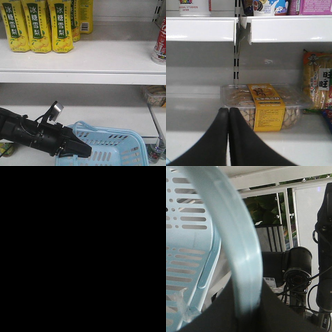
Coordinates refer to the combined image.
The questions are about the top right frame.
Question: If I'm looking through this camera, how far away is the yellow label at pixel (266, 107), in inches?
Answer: Around 16.5in.

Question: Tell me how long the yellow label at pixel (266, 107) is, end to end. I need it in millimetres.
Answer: Around 145mm.

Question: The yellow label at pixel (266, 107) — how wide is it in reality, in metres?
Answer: Around 0.073m.

